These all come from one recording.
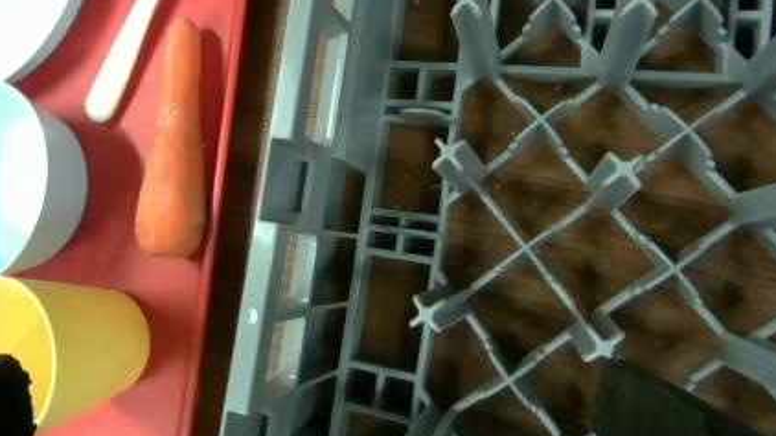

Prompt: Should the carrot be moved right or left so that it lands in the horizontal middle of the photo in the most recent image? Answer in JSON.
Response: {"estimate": "right"}

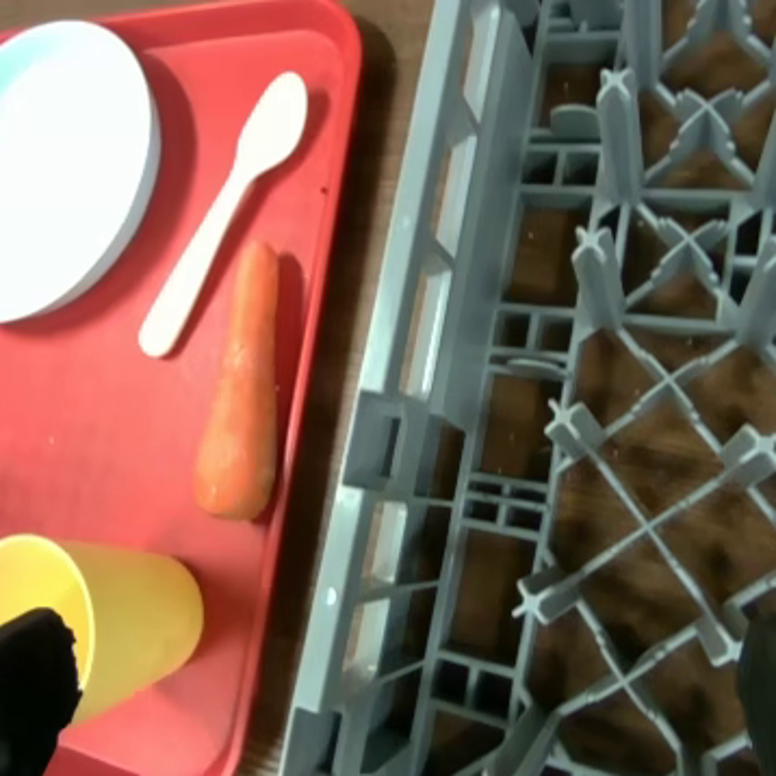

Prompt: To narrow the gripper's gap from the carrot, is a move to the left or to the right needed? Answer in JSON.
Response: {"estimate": "left"}

